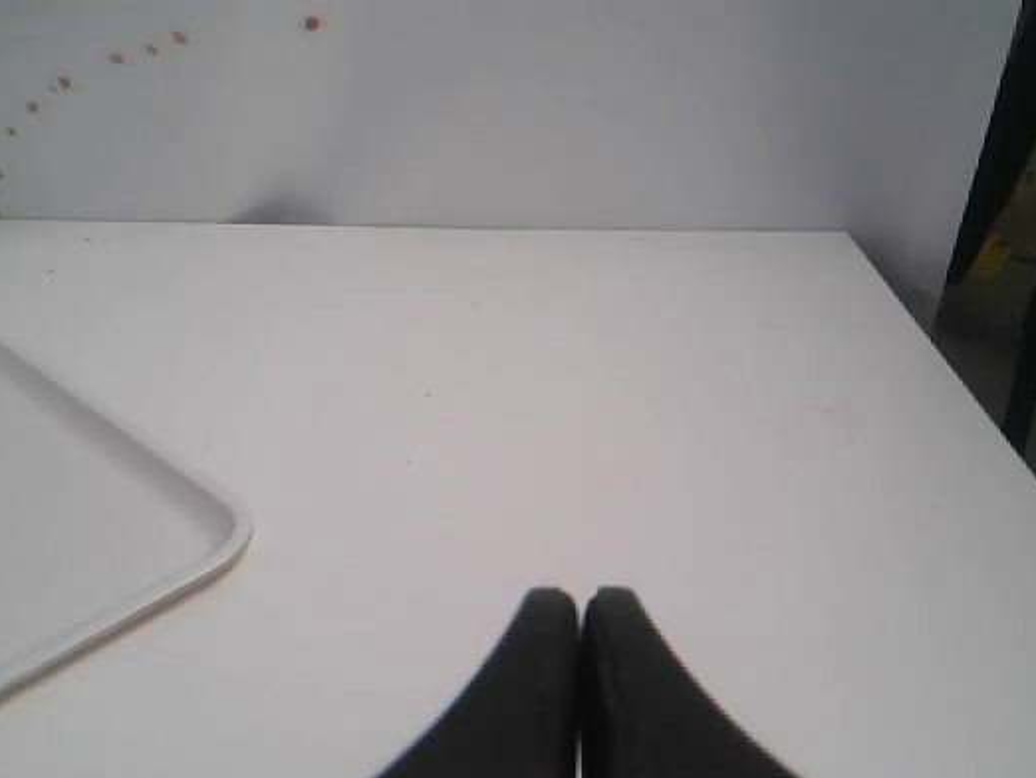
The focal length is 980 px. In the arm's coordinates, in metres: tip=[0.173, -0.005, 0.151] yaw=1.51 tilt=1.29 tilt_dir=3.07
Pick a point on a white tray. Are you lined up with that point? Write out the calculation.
White tray: pixel (70, 526)
Spot straight below the gripper: below the picture
Error right in the picture ≈ -0.200 m
Error up in the picture ≈ 0.239 m
Picture right, in the arm's axes = (cos(yaw), sin(yaw)) = (cos(1.51), sin(1.51)) = (0.061, 0.998)
Picture up, in the arm's axes = (-sin(yaw), cos(yaw)) = (-0.998, 0.061)
Move = error right × picture right + error up × picture up = -0.200 × (0.061, 0.998) + 0.239 × (-0.998, 0.061) = (-0.251, -0.185) m
Target = tip + move = (0.173, -0.005) + (-0.251, -0.185) = (-0.078, -0.190) m
Distance to move = √((-0.251)² + (-0.185)²) = 0.312 m
Lined up (within 0.02 m)? 0.312 ≥ 0.02, so no
